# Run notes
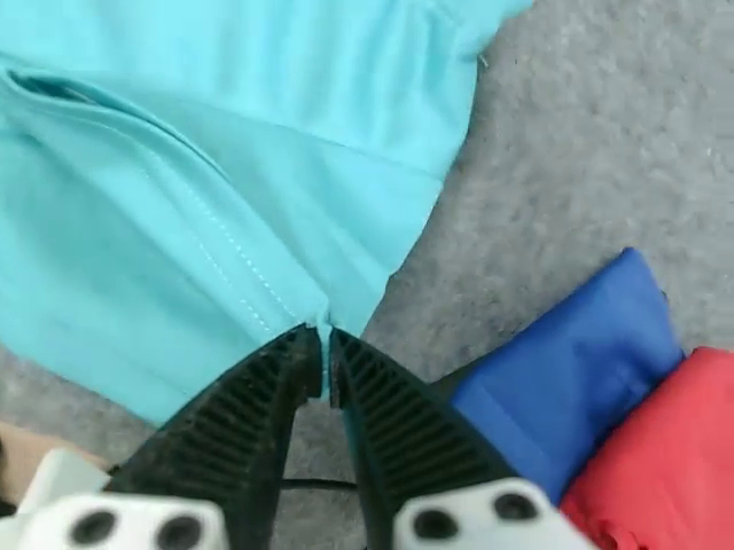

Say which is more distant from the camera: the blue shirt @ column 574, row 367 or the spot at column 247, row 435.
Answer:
blue shirt @ column 574, row 367
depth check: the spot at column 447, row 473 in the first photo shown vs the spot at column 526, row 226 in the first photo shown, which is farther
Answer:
spot at column 526, row 226 in the first photo shown
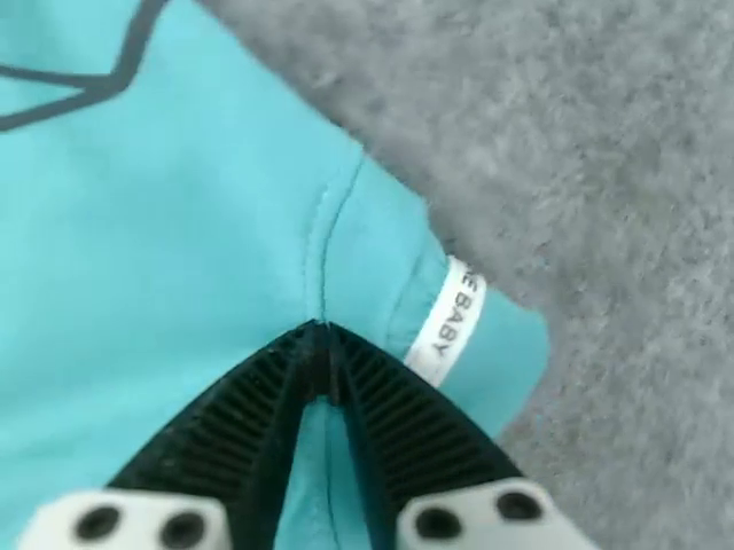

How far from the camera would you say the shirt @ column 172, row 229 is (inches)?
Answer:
4.4
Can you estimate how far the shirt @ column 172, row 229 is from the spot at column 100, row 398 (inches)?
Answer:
1.6
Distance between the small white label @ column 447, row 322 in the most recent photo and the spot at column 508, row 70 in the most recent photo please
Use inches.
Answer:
2.5
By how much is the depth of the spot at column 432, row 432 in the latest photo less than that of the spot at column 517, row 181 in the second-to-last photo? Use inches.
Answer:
5.4
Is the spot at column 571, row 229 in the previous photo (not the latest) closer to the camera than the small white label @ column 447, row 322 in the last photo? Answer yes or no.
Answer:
no
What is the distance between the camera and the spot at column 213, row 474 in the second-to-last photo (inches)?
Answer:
3.3
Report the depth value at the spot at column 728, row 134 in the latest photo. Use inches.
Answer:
5.7
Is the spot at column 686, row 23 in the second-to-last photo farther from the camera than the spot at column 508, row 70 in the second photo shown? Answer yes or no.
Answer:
yes
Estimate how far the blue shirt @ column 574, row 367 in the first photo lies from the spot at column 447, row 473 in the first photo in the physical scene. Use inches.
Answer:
5.6
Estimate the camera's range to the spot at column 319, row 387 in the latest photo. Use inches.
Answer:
4.9
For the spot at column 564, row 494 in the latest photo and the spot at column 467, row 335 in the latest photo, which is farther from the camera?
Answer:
spot at column 564, row 494 in the latest photo
